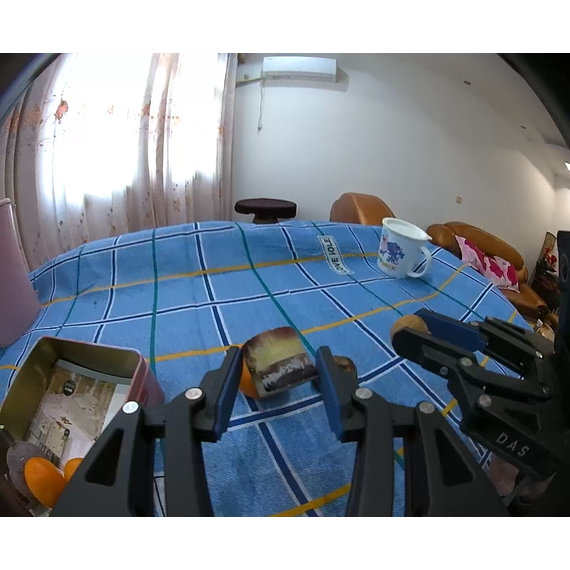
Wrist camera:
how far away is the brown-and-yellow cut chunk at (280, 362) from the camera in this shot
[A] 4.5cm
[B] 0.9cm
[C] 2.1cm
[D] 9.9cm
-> D
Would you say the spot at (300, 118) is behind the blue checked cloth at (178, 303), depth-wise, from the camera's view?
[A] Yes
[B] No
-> A
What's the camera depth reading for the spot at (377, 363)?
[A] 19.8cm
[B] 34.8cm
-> A
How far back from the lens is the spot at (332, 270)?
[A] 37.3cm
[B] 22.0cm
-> A
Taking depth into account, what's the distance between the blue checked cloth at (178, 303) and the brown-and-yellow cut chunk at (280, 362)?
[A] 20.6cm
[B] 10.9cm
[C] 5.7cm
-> A
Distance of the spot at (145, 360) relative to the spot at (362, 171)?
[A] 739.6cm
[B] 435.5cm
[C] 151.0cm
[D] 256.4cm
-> D
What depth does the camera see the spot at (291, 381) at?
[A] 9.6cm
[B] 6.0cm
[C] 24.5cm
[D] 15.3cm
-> A
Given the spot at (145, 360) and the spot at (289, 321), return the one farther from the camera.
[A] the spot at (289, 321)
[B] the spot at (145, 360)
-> A
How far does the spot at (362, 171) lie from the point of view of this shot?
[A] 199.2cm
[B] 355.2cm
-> A
